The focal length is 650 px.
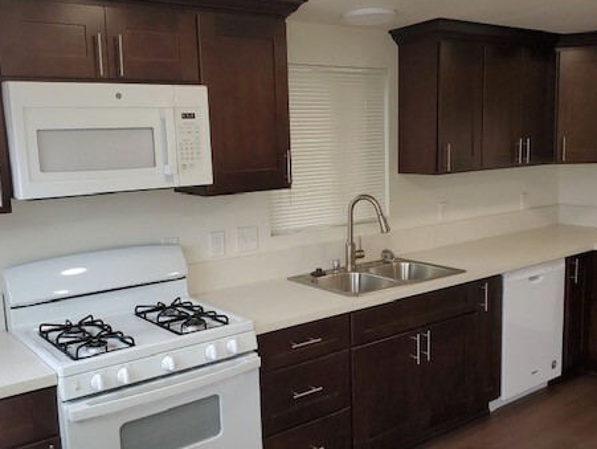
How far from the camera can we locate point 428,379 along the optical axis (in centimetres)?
311

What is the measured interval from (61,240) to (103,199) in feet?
0.77

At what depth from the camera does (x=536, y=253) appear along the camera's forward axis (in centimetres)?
363

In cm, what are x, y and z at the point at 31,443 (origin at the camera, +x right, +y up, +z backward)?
(-83, -68, -204)

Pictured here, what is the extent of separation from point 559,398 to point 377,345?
4.77 feet

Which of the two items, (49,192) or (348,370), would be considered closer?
(49,192)

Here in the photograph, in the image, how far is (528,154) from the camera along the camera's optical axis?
156 inches

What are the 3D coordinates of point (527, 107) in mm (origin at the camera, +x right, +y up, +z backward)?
(1404, 714, -3912)

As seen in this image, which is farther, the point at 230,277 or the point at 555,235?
the point at 555,235

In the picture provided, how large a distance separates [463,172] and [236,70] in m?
1.74

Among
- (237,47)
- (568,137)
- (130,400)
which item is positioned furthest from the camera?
(568,137)

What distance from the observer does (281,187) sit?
2915mm

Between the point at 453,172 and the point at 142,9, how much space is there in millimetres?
1909

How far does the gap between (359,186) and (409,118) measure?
0.48 meters

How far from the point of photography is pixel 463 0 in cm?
293

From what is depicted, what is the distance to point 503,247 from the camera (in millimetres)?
3885

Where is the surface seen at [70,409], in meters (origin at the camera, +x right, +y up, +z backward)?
(-0.70, -0.57, -2.02)

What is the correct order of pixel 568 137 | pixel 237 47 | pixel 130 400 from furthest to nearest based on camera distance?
pixel 568 137, pixel 237 47, pixel 130 400

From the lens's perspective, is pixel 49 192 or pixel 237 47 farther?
pixel 237 47

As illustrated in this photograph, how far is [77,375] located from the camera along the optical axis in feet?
6.70

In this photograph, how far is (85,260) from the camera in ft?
8.59

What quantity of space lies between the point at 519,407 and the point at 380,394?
3.57 ft

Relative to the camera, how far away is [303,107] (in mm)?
3351
